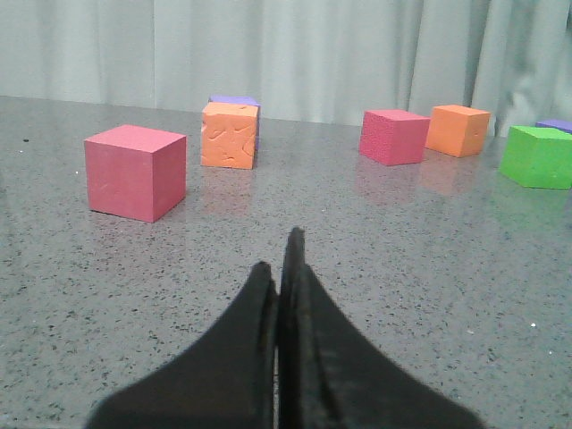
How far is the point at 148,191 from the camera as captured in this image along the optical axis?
349 millimetres

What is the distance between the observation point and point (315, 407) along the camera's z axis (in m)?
0.07

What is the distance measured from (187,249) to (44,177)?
202 millimetres

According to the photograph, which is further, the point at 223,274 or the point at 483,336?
the point at 223,274

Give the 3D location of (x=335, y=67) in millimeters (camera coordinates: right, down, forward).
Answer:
(83, -215, 742)

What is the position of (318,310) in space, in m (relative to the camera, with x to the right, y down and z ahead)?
(0.007, 0.024, 0.091)

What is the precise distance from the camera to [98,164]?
0.35 m

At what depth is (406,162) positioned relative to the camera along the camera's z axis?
575 mm

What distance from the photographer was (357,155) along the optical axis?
60.1cm

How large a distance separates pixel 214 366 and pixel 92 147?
0.32 m

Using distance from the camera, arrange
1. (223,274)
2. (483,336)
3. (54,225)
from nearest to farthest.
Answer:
(483,336), (223,274), (54,225)

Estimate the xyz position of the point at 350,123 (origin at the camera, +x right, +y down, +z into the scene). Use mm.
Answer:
(114, -126, 781)

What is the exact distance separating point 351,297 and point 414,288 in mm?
48

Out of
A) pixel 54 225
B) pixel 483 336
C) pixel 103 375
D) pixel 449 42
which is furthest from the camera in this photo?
pixel 449 42

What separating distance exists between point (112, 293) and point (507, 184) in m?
0.46

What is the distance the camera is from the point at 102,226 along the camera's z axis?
1.134 ft

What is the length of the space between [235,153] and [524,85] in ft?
1.83

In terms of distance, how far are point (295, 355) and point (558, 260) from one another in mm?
348

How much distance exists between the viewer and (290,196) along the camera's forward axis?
43.8 cm

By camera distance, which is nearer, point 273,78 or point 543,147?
point 543,147

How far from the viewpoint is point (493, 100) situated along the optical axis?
0.76 metres

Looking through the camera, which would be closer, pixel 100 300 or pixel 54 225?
pixel 100 300

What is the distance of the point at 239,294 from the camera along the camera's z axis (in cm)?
10.3
